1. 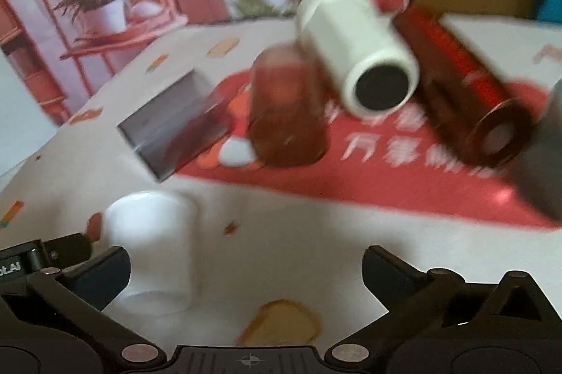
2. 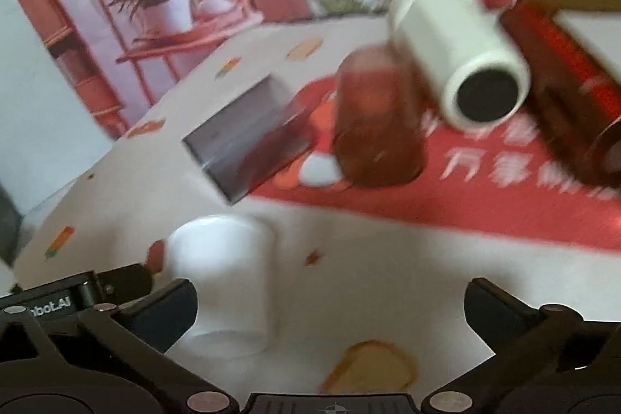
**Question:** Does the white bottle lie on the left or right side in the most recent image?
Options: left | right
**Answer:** right

